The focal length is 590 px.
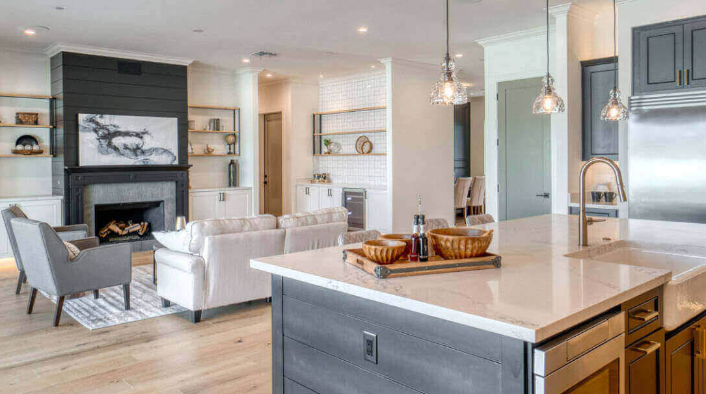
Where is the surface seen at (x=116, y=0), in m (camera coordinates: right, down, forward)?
(-2.15, -1.78, 5.48)

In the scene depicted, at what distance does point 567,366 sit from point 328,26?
5.52 metres

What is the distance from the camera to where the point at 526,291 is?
187cm

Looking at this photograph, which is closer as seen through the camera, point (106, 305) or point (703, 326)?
point (703, 326)

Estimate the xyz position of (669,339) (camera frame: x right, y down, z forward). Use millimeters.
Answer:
(1176, 532, 2199)

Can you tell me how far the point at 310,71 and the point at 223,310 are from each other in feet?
18.2

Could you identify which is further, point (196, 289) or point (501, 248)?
point (196, 289)

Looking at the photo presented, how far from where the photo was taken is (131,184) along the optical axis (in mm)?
8093

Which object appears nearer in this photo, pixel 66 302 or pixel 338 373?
pixel 338 373

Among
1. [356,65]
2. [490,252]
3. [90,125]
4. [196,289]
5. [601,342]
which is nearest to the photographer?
[601,342]

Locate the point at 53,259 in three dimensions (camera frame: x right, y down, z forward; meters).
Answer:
(-2.25, 0.47, 4.41)

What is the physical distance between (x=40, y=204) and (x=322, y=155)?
4.71 metres

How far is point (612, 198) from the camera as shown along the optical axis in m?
5.76

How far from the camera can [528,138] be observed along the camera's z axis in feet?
21.6

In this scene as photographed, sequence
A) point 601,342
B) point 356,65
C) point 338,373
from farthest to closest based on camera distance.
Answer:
point 356,65
point 338,373
point 601,342

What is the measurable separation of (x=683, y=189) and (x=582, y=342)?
3847 mm

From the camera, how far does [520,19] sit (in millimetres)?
6245

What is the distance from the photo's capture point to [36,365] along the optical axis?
11.9 ft

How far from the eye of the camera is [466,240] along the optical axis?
227 cm

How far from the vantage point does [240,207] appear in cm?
950

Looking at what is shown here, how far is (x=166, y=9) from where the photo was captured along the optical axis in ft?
19.1

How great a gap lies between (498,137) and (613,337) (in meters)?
5.24

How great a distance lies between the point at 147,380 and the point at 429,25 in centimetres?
471
